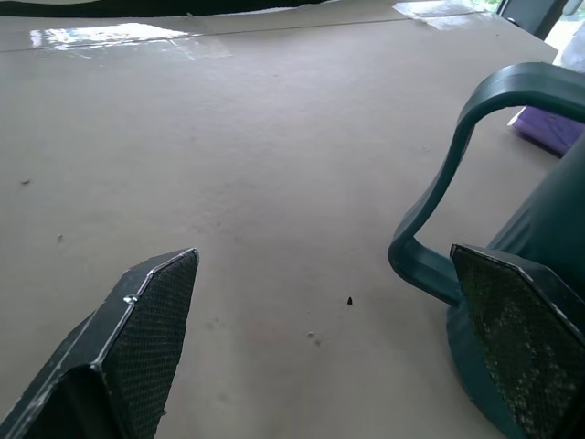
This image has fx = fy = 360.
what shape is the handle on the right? a curved loop
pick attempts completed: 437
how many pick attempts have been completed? 437 pick attempts
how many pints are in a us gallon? 8 pints
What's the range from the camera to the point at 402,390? 11.0 centimetres
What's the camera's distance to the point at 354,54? 27.4 centimetres
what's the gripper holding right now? nothing, it's open
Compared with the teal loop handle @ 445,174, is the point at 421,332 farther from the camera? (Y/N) Y
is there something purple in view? yes, near the right edge
